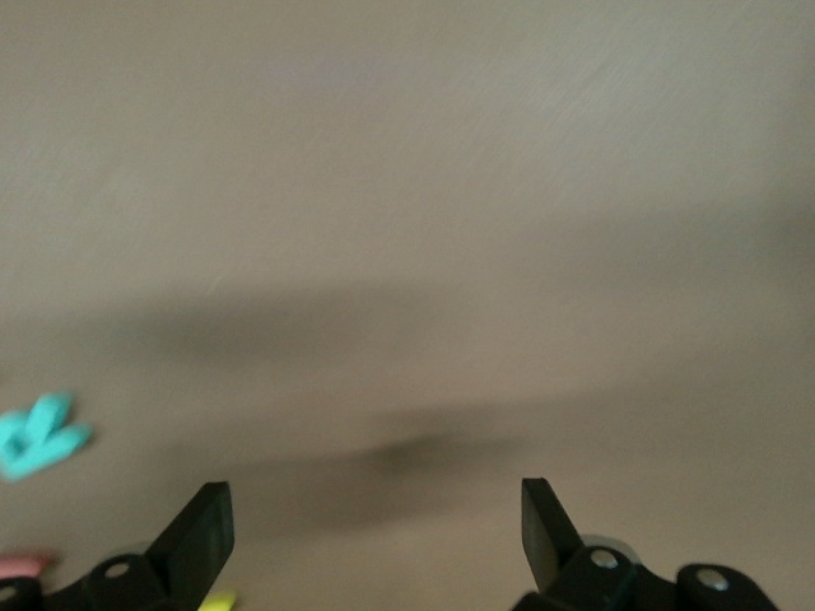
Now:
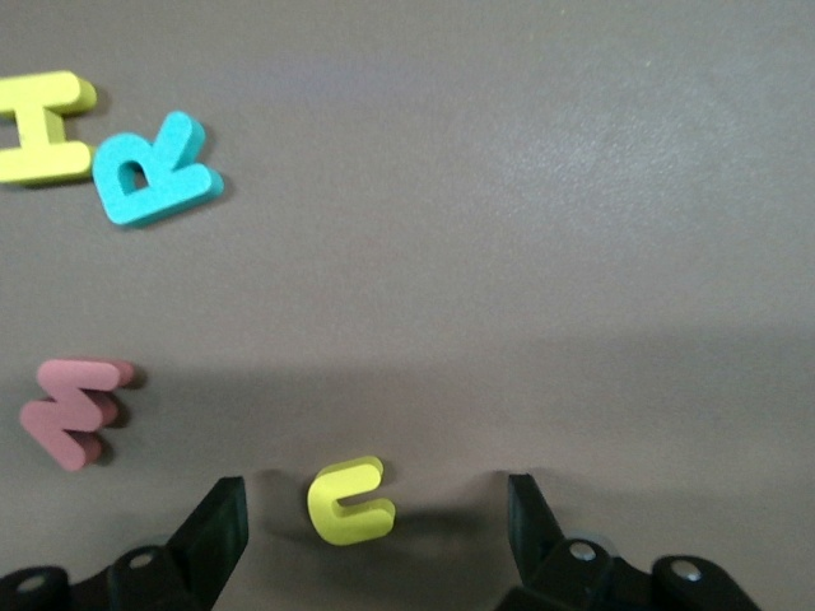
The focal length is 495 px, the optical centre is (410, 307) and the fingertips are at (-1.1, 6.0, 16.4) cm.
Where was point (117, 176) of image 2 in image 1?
[4, 449]
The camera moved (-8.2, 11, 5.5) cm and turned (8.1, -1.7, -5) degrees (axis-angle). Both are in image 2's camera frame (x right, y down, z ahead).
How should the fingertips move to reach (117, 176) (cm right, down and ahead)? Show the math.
Same point in image 1: (4, 449)
Lens distortion: small
Corrected for the turn = (4, 449) rotated by (-8.1, 1.7, 5) degrees = (-4, 487)
Disparity in y = 487 - 176 = 311 px
Pixels from centre = 487 - 307 = 180 px
Depth = (focal length · move down - pixels from centre · move ahead) / disparity = (495 · 11 - 180 · 5.5) / 311 = (5445 - 990) / 311 = 4455 / 311 = 14.3 cm
Right of the camera = (x - centre x) · depth / focal length = (117 - 410) · 14.3 / 495 = -8.5 cm
Down from the camera = (y - centre y) · depth / focal length = (176 - 307) · 14.3 / 495 = -3.8 cm
From the fingertips = (right, down, depth) - fingertips = (-8.5, -3.8, 14.3) - (-1.1, 6.0, 16.4) = (-7.4, -9.8, -2.1) cm
Between the fingers? no
